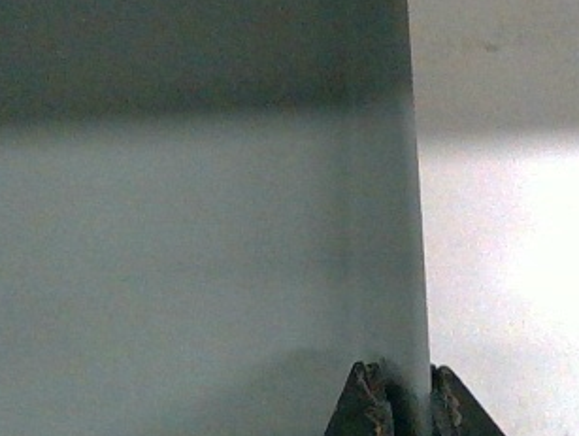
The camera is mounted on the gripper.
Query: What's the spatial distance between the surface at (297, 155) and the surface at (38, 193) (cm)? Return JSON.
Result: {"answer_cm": 4.3}
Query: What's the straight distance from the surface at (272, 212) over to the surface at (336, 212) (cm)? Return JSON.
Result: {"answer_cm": 1.0}
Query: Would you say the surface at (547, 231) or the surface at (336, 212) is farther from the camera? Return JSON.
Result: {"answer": "surface at (547, 231)"}
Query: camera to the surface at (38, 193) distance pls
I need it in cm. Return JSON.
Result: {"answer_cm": 12.5}
